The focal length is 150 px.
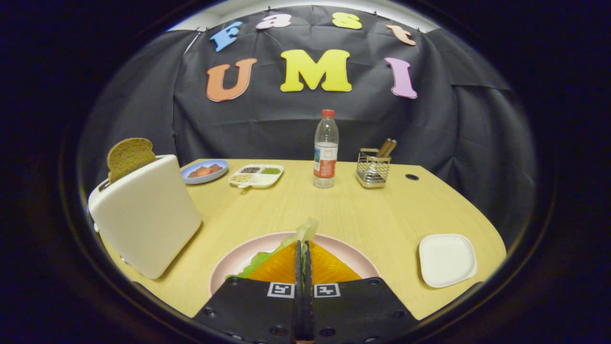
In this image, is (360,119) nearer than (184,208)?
No

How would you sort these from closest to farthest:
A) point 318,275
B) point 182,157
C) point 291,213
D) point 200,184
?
point 318,275, point 291,213, point 200,184, point 182,157

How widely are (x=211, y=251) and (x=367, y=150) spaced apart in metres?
0.50

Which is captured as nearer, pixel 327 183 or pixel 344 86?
pixel 327 183

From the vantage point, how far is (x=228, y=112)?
67.6 cm

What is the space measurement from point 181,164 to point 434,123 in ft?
5.37

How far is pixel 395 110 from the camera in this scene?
65.5cm

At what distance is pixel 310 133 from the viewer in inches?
28.49

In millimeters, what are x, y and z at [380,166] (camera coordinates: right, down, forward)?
(200, -30, 406)

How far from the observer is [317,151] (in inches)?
15.73

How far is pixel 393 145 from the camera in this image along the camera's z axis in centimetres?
32.5

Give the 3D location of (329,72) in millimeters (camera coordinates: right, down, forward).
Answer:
(97, -592, 604)

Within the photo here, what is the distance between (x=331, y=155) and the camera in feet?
1.29

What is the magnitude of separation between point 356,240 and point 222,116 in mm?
872

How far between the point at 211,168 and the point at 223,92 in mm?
519

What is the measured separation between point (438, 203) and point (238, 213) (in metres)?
0.53

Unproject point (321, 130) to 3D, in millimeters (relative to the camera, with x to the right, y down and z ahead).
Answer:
(31, -131, 376)

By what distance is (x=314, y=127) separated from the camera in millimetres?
713

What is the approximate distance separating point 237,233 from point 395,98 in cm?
91.9

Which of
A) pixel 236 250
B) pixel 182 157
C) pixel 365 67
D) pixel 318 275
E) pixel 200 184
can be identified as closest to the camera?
pixel 318 275

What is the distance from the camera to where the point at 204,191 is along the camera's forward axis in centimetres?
38.3

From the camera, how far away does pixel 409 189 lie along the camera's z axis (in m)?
0.41

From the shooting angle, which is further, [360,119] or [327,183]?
[360,119]
